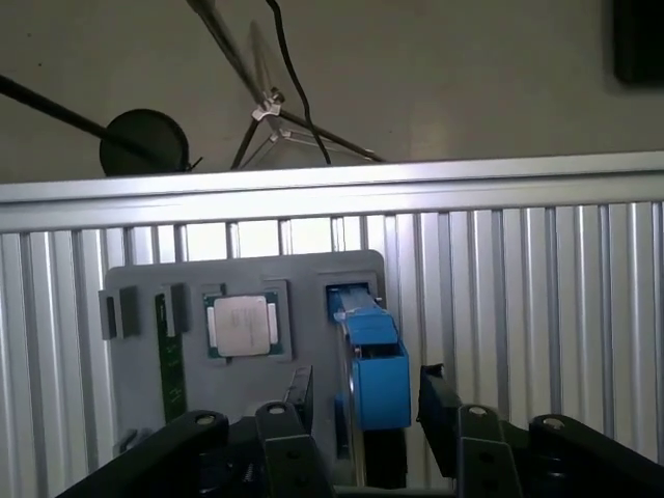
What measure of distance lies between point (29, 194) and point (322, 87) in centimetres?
91.1

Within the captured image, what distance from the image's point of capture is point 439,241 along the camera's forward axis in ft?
1.008

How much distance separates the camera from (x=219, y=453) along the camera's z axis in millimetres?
102

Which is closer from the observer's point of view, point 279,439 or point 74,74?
point 279,439

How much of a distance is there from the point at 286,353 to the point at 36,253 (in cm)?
20.2

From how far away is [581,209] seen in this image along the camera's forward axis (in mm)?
308

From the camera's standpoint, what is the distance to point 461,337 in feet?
1.004

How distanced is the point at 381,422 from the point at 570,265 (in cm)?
23.2

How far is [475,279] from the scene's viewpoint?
307mm

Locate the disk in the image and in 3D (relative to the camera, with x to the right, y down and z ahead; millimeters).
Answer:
(374, 363), at (15, 39, 149)

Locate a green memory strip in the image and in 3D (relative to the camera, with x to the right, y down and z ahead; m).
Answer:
(167, 358), at (-0.113, 0.071, 0.281)

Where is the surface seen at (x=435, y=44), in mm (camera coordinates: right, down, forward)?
(280, -568, 1098)

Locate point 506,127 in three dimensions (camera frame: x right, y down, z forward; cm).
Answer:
(47.1, -34.3, 109.8)

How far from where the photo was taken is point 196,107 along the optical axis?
109.6cm

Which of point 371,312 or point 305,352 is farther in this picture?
point 305,352

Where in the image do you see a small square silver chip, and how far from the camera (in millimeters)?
(241, 325), 285 millimeters

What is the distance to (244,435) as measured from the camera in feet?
0.351

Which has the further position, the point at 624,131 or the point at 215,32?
the point at 624,131

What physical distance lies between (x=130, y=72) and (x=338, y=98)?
566 mm

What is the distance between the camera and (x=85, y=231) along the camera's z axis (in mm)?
304
